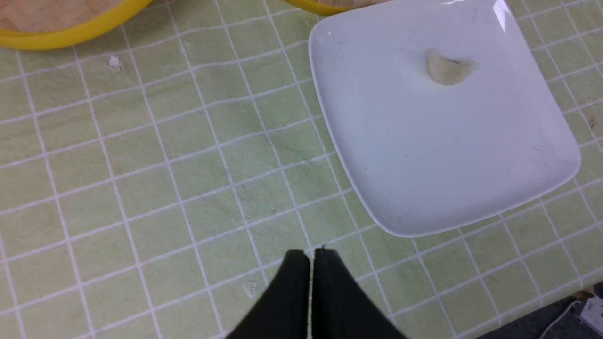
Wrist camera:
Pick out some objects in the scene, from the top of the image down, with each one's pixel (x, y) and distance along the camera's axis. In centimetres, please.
yellow rimmed woven basket: [31, 25], 37.3 cm
beige food piece: [444, 71], 44.1 cm
white square plate: [423, 156], 42.5 cm
green checkered tablecloth: [158, 171], 38.5 cm

